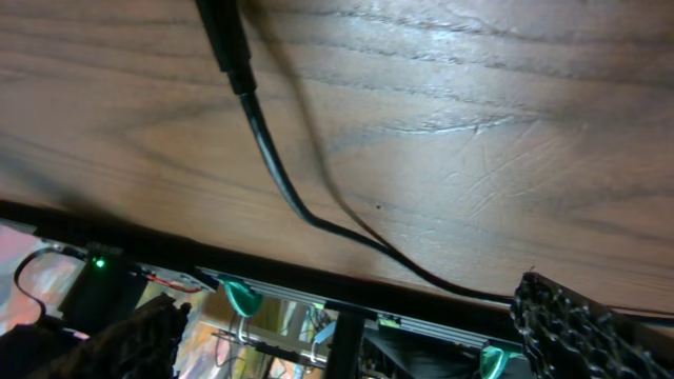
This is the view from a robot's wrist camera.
At what distance from the camera does the spot at pixel (264, 70) appear?
(1) 68 millimeters (2) 148 millimeters (3) 219 millimeters (4) 100 millimeters
(4) 100 millimeters
Which lies at a shorter distance from the camera: the spot at pixel (331, 218) or the spot at pixel (384, 165)?
(1) the spot at pixel (331, 218) (2) the spot at pixel (384, 165)
(2) the spot at pixel (384, 165)
Tell which is farther away: the spot at pixel (345, 85) or the spot at pixel (384, 211).
(1) the spot at pixel (345, 85) (2) the spot at pixel (384, 211)
(2) the spot at pixel (384, 211)
Work out how far the spot at pixel (463, 248) is from the camera's viewpoint.
(1) 19 millimeters (2) 170 millimeters (3) 39 millimeters (4) 81 millimeters
(2) 170 millimeters
